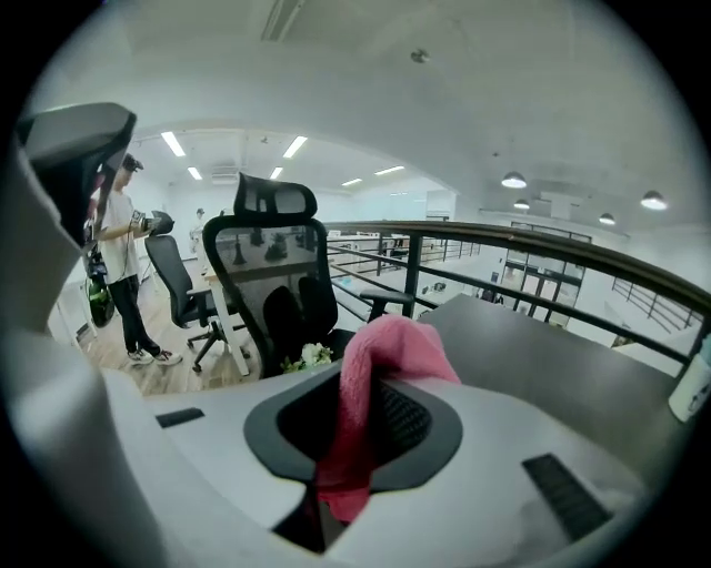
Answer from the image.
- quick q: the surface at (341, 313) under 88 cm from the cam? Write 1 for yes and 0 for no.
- 0
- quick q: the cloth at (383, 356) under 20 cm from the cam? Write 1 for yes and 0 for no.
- 1
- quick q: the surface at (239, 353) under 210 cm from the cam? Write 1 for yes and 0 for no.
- 1
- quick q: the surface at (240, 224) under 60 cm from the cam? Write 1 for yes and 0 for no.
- 1
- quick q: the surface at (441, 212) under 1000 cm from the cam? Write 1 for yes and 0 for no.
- 1
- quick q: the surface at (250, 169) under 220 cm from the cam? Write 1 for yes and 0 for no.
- 0
